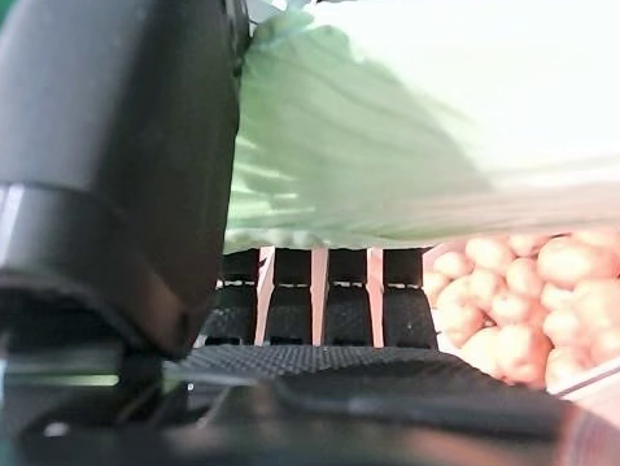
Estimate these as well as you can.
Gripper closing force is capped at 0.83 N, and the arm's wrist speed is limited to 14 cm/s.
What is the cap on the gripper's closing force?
0.83 N
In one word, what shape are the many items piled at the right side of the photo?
Round
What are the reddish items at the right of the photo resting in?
A light-coloured bin or tray
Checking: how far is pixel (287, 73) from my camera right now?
10 cm
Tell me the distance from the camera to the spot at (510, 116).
10 cm
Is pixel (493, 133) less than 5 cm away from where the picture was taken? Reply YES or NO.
NO
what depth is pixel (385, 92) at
10 cm
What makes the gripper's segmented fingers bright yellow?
They're not yellow; they're black.
